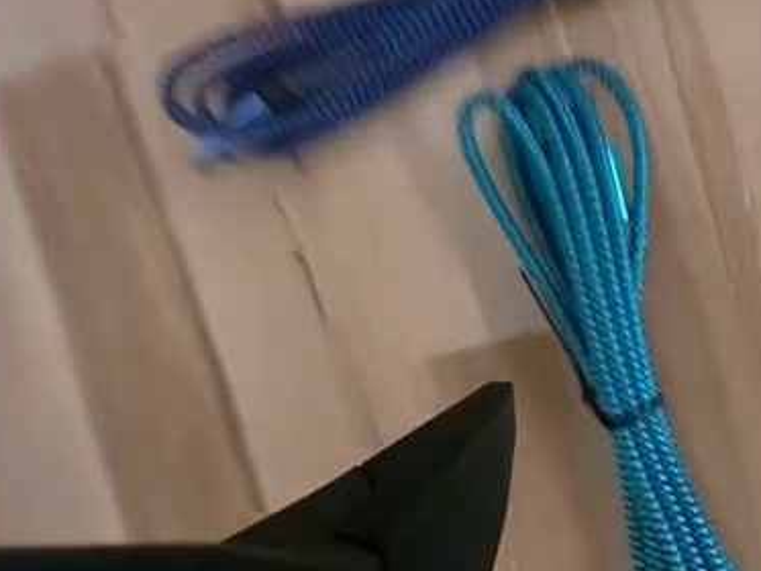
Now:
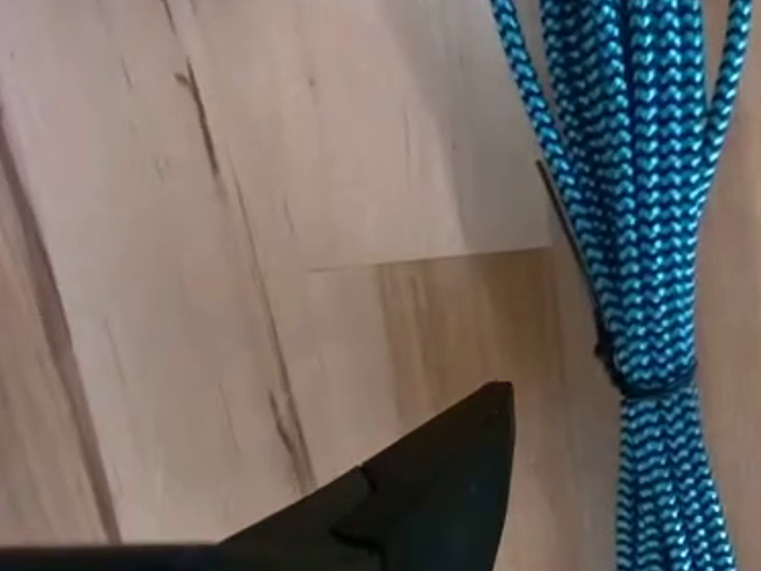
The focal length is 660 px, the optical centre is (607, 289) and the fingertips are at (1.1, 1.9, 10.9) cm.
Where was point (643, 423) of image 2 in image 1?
[624, 447]
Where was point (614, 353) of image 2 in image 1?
[596, 398]
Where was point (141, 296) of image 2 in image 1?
[284, 400]
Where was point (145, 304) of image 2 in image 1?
[287, 405]
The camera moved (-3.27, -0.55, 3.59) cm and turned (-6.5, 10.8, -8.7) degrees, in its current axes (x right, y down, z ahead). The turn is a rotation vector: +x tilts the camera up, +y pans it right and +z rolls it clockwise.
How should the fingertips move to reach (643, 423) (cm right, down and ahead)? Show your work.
In image 1: (624, 447)
Lens distortion: small
Corrected for the turn = (624, 447) rotated by (6.5, -10.8, 8.7) degrees = (481, 363)
Parallax in x = 481 - 643 = -162 px
Pixels from centre = 481 - 607 = -126 px
Depth = (focal length * move right - pixels from centre * move ahead) / parallax = (660 * (-3.27) - (-126) * 3.59) / (-162) = (-2158.2 - (-452.34)) / (-162) = -1705.86 / (-162) = 10.5 cm
Right of the camera = (x - centre x) * depth / focal length = (643 - 607) * 10.5 / 660 = 0.6 cm
Down from the camera = (y - centre y) * depth / focal length = (423 - 289) * 10.5 / 660 = 2.1 cm
Offset = (right, down, depth) - fingertips = (0.6, 2.1, 10.5) - (1.1, 1.9, 10.9) = (-0.5, 0.2, -0.4) cm
Between the fingers? yes
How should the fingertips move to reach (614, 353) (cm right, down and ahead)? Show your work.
In image 1: (596, 398)
Lens distortion: small
Corrected for the turn = (596, 398) rotated by (6.5, -10.8, 8.7) degrees = (460, 311)
Parallax in x = 460 - 614 = -154 px
Pixels from centre = 460 - 607 = -147 px
Depth = (focal length * move right - pixels from centre * move ahead) / parallax = (660 * (-3.27) - (-147) * 3.59) / (-154) = (-2158.2 - (-527.73)) / (-154) = -1630.47 / (-154) = 10.6 cm
Right of the camera = (x - centre x) * depth / focal length = (614 - 607) * 10.6 / 660 = 0.1 cm
Down from the camera = (y - centre y) * depth / focal length = (353 - 289) * 10.6 / 660 = 1.0 cm
Offset = (right, down, depth) - fingertips = (0.1, 1.0, 10.6) - (1.1, 1.9, 10.9) = (-1.0, -0.9, -0.3) cm
Between the fingers? yes
